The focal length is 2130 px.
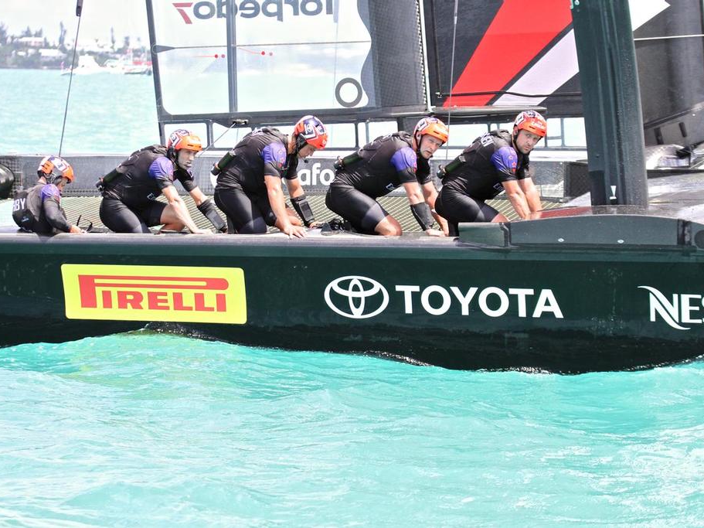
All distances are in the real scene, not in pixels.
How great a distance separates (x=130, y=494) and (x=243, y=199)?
196 inches

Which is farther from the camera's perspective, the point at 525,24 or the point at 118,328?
the point at 525,24

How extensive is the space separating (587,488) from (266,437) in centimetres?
196

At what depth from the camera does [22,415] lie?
1107cm

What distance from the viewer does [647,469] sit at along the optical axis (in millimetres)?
9298

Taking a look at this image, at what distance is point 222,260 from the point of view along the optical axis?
484 inches

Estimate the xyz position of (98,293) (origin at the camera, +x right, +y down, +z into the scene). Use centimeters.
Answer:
(-152, 18, 1280)

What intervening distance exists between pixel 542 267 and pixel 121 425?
7.76ft

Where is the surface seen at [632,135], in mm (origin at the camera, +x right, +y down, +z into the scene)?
(1477, -675, 11211)

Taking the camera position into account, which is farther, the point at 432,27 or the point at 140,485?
the point at 432,27

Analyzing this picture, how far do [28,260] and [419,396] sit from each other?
295cm

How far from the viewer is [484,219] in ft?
44.5

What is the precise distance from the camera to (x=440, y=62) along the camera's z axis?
20.1m

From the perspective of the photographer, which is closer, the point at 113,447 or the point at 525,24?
the point at 113,447

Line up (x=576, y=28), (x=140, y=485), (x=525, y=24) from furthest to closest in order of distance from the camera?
(x=525, y=24), (x=576, y=28), (x=140, y=485)

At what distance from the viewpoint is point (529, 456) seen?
9683 millimetres

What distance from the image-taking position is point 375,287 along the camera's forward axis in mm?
11921

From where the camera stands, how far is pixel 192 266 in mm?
12341

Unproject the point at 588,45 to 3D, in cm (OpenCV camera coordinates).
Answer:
(123, -114, 1112)

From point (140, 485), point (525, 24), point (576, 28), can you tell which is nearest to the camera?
point (140, 485)

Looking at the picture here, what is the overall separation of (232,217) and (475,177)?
1.62 metres

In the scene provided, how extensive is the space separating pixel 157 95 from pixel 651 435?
1155 cm

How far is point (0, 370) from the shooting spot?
12605mm
